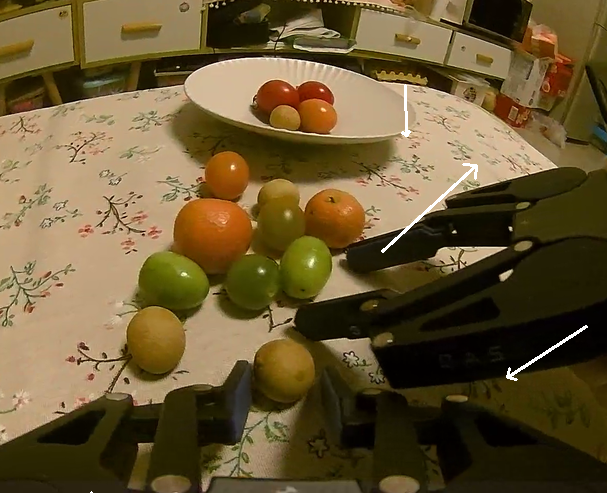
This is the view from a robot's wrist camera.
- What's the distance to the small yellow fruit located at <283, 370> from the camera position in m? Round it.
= 0.14
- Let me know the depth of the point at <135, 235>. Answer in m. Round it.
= 0.22
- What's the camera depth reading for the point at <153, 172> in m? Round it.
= 0.26
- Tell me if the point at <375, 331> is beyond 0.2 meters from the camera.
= no
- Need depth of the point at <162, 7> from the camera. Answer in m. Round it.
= 0.92
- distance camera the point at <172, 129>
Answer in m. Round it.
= 0.31
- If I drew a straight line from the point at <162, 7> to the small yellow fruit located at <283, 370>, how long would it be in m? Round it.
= 1.15
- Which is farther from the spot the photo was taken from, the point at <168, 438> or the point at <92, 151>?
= point at <92, 151>
